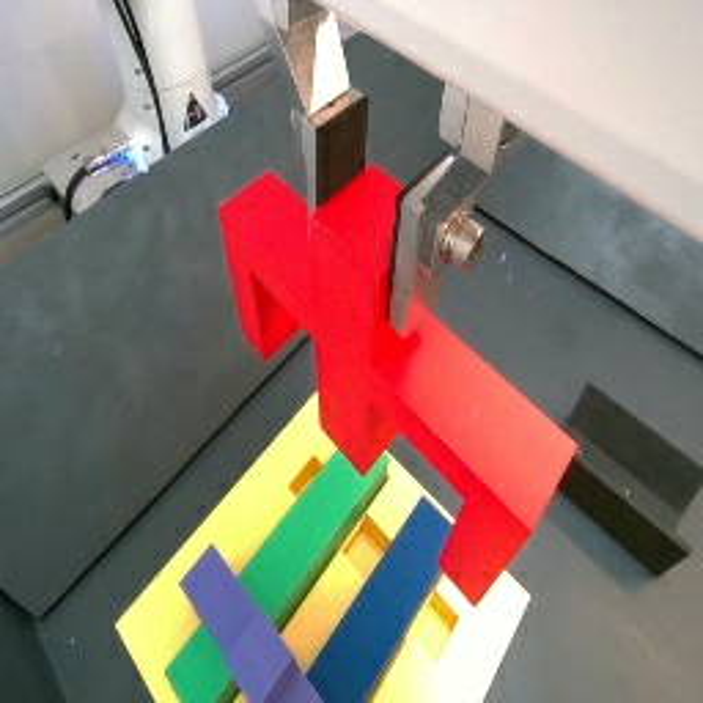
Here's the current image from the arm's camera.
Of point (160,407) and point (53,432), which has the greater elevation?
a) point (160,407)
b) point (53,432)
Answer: b
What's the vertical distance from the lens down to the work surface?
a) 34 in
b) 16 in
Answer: b
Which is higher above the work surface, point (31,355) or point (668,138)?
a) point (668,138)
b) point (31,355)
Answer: a
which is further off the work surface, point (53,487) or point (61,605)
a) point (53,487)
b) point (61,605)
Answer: a
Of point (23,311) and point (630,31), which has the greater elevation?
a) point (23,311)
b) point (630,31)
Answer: b
